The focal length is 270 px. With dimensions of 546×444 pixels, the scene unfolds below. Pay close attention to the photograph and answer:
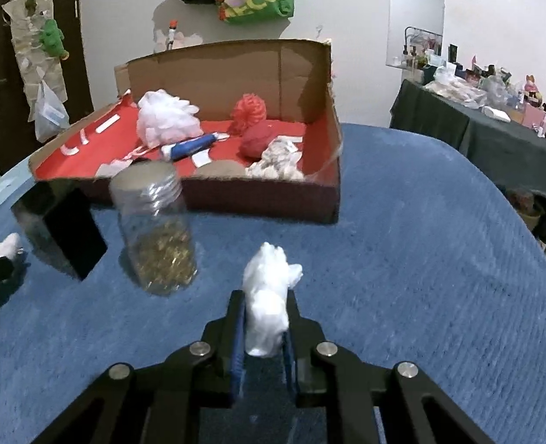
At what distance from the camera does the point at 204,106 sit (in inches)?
16.27

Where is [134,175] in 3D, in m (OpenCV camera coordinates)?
(-0.076, -0.026, 0.131)

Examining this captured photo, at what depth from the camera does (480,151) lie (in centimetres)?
57.5

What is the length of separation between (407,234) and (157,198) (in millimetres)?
190

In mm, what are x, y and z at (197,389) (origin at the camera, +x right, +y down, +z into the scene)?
(-20, 45, 58)

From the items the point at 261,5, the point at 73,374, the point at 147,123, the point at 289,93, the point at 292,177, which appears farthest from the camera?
the point at 261,5

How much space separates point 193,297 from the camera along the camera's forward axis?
0.158 m

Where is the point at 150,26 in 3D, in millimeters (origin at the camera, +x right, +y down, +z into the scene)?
(-635, -1051, 1021)

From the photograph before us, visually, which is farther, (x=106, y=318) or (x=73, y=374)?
(x=106, y=318)

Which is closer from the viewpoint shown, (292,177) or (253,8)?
(292,177)

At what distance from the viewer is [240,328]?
0.286 ft

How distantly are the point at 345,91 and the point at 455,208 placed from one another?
3.691 feet

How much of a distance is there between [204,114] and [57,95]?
1.319 metres

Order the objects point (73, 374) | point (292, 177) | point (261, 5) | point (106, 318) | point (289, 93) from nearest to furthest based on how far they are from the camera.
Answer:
point (73, 374)
point (106, 318)
point (292, 177)
point (289, 93)
point (261, 5)

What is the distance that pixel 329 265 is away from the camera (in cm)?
17.9

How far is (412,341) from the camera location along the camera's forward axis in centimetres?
12.8

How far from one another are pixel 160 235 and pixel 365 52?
4.257 ft

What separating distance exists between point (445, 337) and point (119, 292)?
0.216m

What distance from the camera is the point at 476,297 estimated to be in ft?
0.481

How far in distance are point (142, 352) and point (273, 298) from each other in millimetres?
88

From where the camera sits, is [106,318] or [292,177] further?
[292,177]

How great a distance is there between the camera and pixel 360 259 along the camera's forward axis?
18.3 cm

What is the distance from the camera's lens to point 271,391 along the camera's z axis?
0.112 m
